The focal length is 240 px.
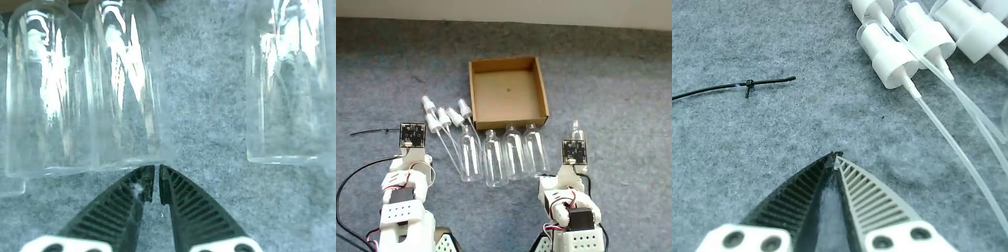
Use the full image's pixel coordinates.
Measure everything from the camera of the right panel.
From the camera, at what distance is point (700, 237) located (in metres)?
0.149

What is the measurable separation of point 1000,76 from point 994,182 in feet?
0.202

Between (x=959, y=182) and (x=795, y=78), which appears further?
(x=795, y=78)

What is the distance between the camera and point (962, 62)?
0.146 m

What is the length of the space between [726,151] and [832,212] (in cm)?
8.5

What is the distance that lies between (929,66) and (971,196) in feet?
0.244

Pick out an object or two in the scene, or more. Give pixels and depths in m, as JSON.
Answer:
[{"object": "spray tops", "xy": [889, 55], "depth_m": 0.137}]

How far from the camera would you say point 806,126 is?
15.6 cm

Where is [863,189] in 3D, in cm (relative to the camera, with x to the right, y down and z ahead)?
(1.0, 2.8, 10.2)

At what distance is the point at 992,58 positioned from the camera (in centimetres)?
14.3

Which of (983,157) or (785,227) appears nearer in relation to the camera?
(785,227)

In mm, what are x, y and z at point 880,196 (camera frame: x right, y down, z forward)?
(17, 29, 97)

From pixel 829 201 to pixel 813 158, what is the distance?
0.029 m

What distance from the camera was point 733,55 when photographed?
187 millimetres

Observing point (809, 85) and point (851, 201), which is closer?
point (851, 201)

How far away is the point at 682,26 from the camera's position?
20.9 centimetres

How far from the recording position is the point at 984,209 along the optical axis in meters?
0.122

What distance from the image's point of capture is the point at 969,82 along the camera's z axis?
0.142m
